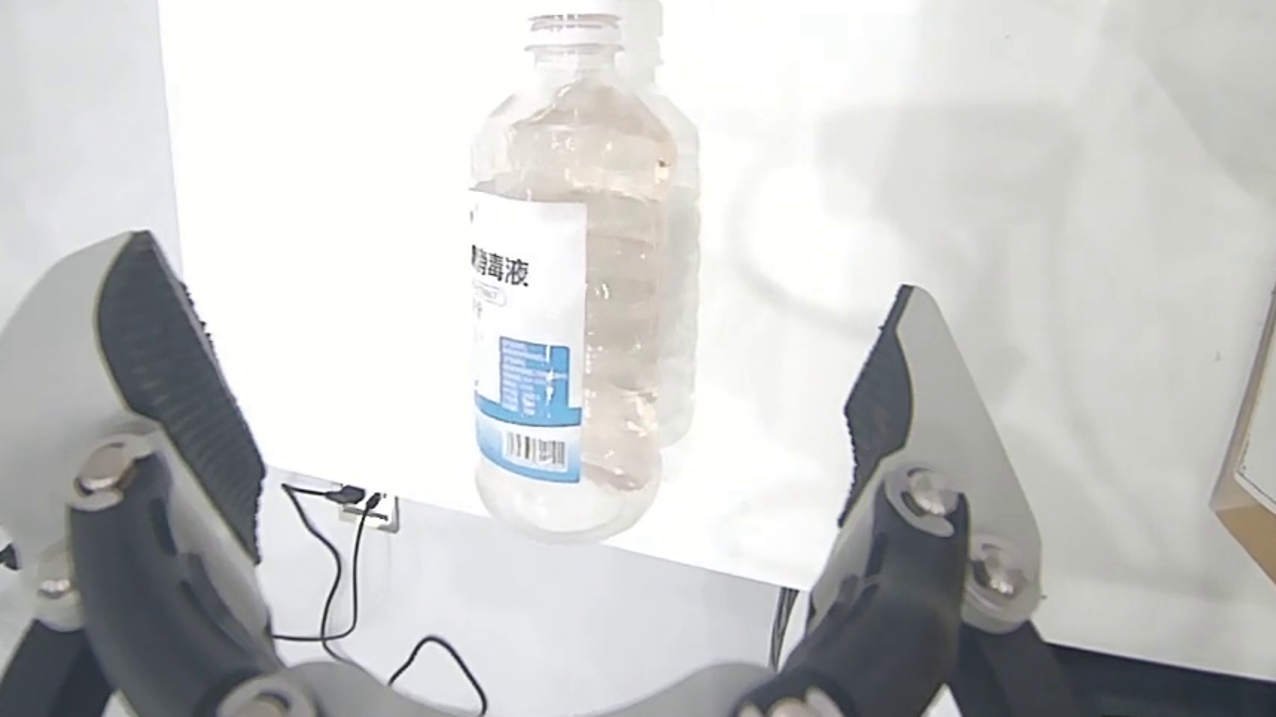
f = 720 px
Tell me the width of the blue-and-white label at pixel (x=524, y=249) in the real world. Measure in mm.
Approx. 34mm

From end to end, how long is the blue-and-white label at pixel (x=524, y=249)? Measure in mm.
Approx. 88mm

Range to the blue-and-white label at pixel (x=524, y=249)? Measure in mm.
Approx. 209mm

